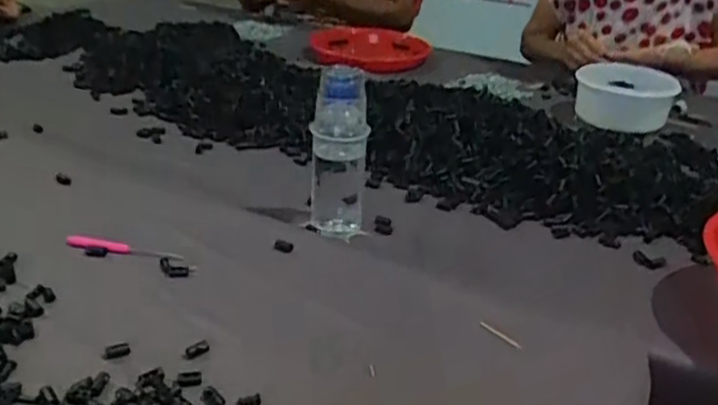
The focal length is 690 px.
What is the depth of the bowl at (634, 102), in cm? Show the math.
Edge pixels: (574, 74), (681, 92)
True size ≈ 17.3 cm
Size in the image = √((681 − 574)² + (92 − 74)²) = 109 px
Distance from the camera = focal length × true size ÷ size in the image = 690 × 17.3 ÷ 109 = 109.5 cm
